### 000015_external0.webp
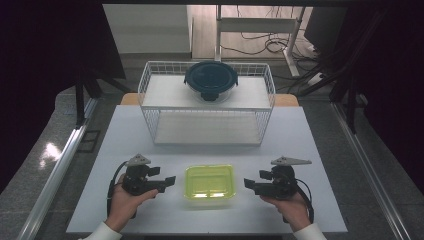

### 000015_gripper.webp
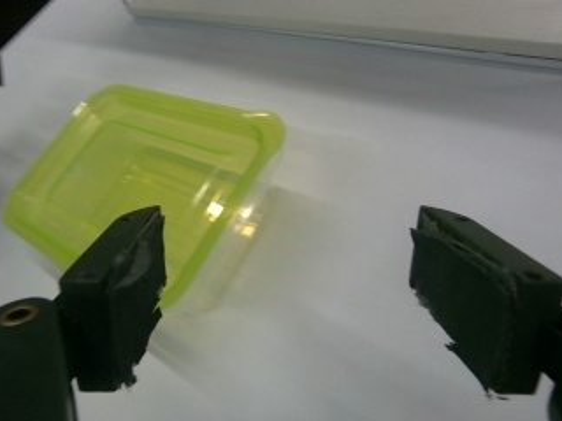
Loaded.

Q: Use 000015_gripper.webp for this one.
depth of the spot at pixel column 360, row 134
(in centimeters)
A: 22.7 cm
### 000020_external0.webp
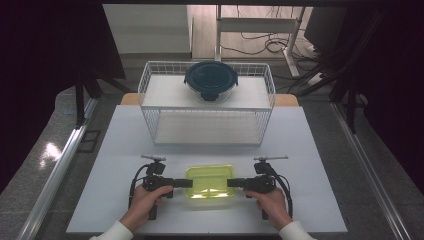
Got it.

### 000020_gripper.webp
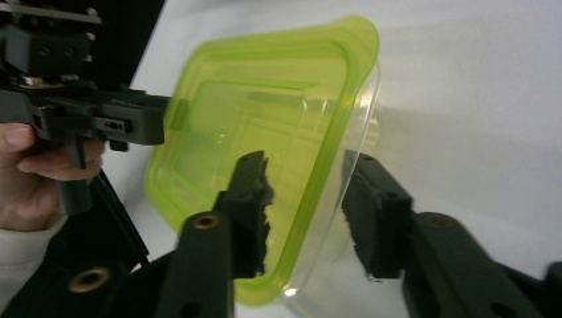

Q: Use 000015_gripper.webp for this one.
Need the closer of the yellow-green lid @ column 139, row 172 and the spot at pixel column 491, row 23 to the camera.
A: the spot at pixel column 491, row 23
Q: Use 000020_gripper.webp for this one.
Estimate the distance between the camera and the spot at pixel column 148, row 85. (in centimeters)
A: 39.8 cm
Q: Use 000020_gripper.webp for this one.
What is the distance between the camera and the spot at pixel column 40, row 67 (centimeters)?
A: 20.5 cm
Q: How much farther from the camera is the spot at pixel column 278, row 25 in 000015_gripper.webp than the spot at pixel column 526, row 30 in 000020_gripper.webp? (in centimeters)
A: 17.9 cm
